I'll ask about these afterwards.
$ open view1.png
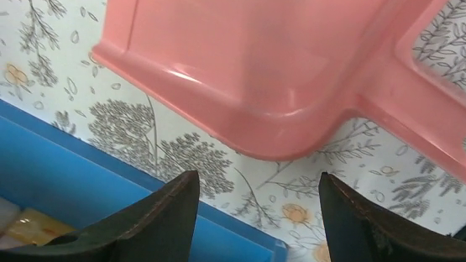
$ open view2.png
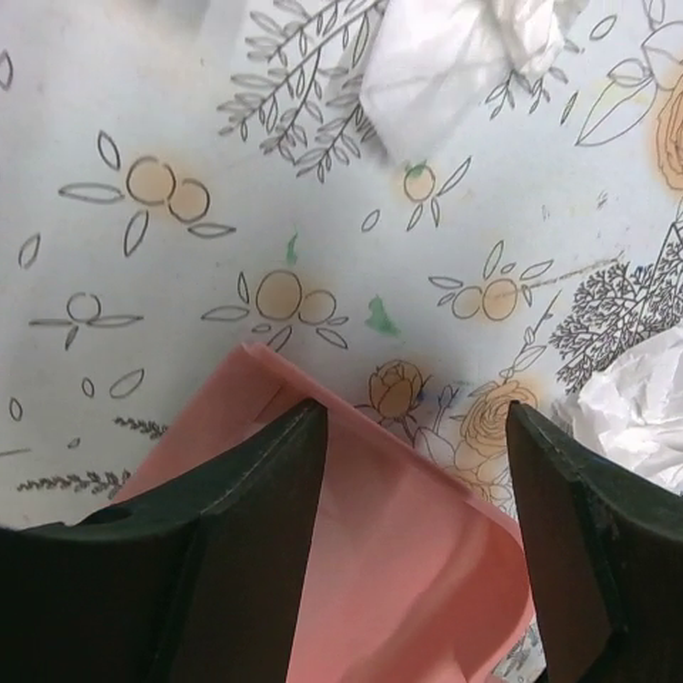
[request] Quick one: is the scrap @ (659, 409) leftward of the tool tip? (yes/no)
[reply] No.
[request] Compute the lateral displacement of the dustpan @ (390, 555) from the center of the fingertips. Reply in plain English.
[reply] The side-to-side move that centers the gripper on the dustpan @ (390, 555) is 0.9 centimetres to the left.
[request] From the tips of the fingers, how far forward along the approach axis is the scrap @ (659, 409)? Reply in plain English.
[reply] Looking down the gripper's axis, the fingertips are behind the scrap @ (659, 409) by 3.0 centimetres.
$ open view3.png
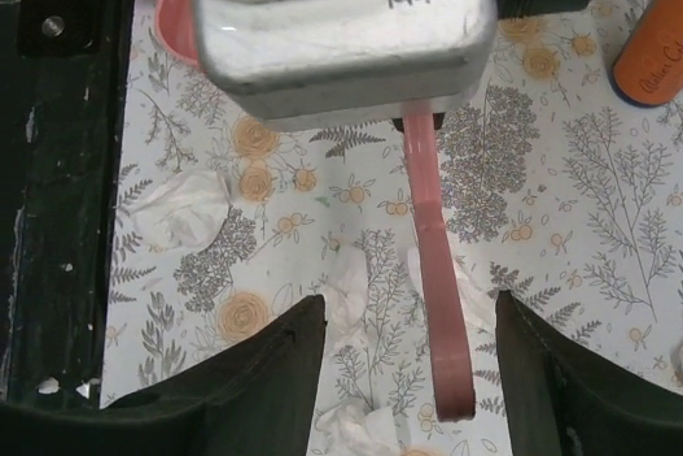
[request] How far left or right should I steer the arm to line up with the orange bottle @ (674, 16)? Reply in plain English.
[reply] The lateral offset of the orange bottle @ (674, 16) from the gripper fingertips is 15.8 centimetres to the right.
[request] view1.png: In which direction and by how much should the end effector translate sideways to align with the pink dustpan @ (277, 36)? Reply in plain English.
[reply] Measured sideways from the fingers, the position of the pink dustpan @ (277, 36) is 0.8 centimetres to the right.
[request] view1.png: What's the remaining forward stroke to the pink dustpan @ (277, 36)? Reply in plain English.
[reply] For the fingertips to be even with the pink dustpan @ (277, 36), the arm must advance 5.4 centimetres.
